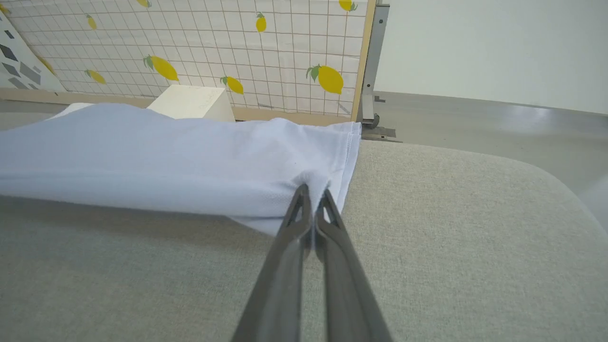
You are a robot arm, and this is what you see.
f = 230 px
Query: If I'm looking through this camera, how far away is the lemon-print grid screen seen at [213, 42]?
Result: 72.1 centimeters
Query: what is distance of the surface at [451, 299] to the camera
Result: 18.9 centimeters
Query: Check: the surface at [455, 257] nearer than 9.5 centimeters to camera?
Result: No
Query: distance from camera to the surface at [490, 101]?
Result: 87.8 centimeters
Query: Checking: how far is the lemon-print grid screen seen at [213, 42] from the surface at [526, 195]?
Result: 82.5 centimeters
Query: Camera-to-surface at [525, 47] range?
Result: 72.4 centimeters
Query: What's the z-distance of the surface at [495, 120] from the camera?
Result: 94.7 centimeters
